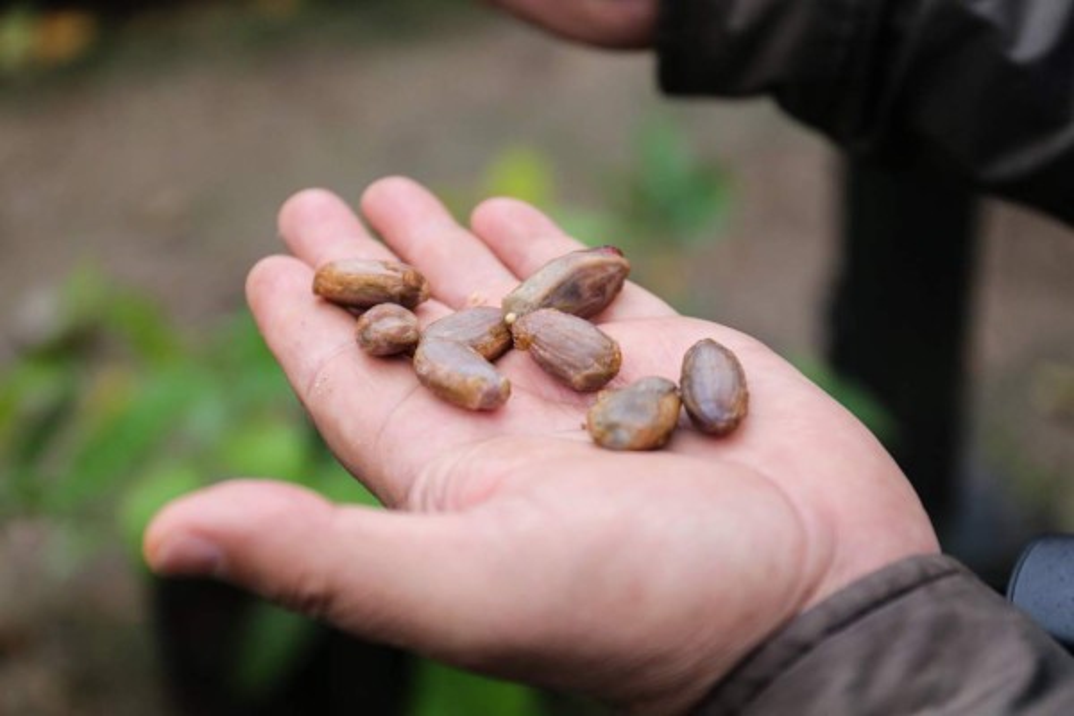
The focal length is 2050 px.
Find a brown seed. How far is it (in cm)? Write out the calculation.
Location: (571, 283)
Edge pixels: (502, 306), (629, 265)
Size in the image = sqrt((629 - 502)**2 + (306 - 265)**2) = 133 px
Actual size ~ 2.9 cm
Depth = focal length * actual size / size in the image = 2050 * 2.9 / 133 = 44.7 cm
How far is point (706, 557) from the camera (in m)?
0.341
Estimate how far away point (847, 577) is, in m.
0.354
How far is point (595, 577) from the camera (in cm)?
33.5
